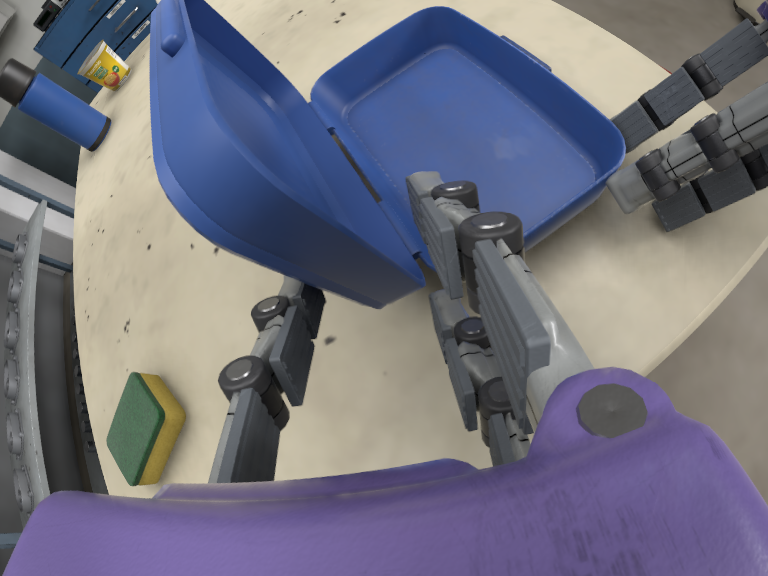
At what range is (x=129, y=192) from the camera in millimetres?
438

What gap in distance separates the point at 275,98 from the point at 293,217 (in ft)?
0.73

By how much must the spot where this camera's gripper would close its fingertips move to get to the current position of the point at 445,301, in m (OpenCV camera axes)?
(0.031, 0.004, 0.013)

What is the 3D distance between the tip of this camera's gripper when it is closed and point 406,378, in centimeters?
10.0

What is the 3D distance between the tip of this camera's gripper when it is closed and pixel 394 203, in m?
0.10

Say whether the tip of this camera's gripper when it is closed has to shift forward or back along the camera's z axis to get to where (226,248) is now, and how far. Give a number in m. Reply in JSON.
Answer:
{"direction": "back", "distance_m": 0.050}

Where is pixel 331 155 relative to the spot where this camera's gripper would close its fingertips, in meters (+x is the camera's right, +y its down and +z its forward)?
(-0.029, -0.088, 0.088)

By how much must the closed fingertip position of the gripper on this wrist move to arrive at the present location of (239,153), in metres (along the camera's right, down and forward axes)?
(-0.026, -0.031, -0.071)

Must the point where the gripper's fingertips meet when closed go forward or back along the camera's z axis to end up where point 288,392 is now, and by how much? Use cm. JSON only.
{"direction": "back", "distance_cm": 3.7}

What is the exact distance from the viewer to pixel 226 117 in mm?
170

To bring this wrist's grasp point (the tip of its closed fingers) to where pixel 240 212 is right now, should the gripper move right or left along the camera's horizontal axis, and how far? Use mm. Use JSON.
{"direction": "left", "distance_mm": 29}

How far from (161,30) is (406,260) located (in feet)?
0.51

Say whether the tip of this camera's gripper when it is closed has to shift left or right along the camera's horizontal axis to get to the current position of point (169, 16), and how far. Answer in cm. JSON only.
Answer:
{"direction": "left", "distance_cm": 7.5}

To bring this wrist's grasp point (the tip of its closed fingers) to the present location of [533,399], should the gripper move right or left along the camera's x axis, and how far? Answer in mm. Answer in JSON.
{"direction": "right", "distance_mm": 25}

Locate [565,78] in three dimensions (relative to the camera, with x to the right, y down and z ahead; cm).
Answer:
(13.8, -16.0, 23.8)

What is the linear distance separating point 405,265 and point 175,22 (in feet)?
0.50

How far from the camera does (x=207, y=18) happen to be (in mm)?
188

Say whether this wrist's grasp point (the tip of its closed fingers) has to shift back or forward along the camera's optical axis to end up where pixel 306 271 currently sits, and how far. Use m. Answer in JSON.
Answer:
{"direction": "back", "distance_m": 0.027}

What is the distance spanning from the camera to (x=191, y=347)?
309 millimetres

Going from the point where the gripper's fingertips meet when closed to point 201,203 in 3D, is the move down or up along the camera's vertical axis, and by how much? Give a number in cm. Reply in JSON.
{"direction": "up", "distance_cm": 2.2}
